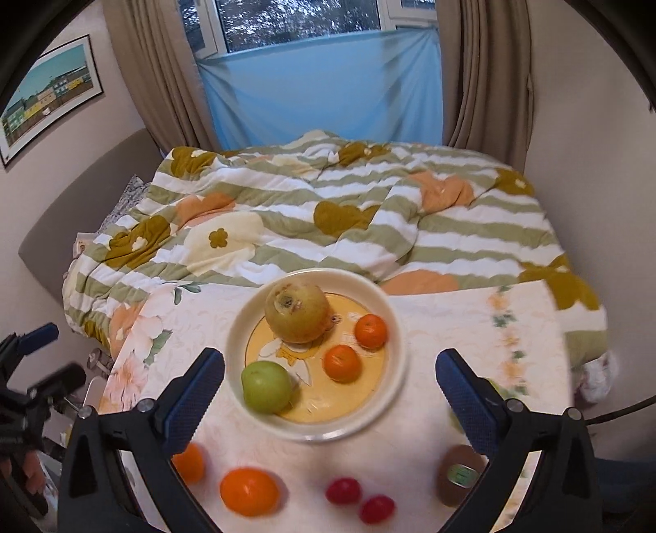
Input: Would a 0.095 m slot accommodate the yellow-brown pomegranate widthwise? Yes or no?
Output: yes
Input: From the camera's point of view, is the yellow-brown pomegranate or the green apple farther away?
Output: The yellow-brown pomegranate is deeper.
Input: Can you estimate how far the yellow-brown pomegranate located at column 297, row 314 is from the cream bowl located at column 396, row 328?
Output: That's roughly 0.103 m.
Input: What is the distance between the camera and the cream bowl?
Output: Roughly 0.252 m from the viewpoint.
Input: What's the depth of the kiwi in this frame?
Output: The depth is 0.143 m.
